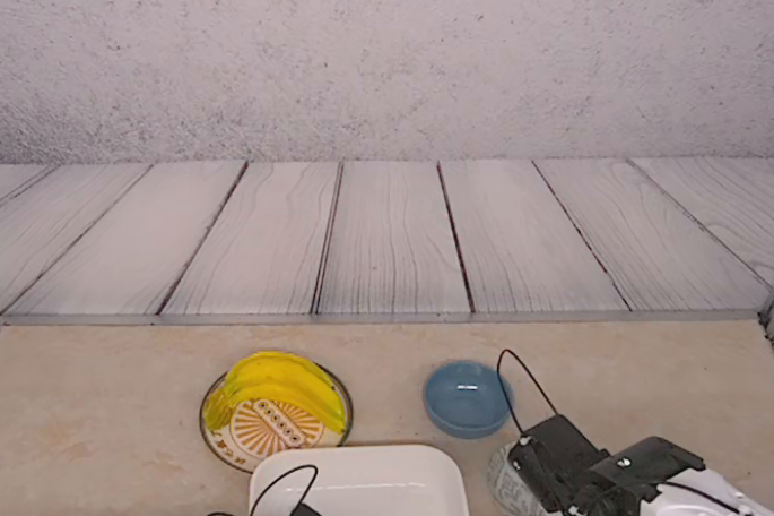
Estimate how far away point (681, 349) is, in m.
1.204
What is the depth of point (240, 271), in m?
1.204
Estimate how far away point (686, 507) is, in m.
0.575
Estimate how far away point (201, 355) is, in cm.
119.6
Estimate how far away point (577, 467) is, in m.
0.695
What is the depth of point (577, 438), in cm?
71.5
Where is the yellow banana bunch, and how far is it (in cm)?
(292, 376), 108.5 cm
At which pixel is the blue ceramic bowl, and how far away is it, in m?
(466, 401), 1.120 m
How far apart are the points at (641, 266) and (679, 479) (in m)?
0.673
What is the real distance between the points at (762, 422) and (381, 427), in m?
0.498
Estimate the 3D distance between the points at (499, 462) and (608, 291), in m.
0.377
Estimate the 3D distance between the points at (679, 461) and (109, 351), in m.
0.817
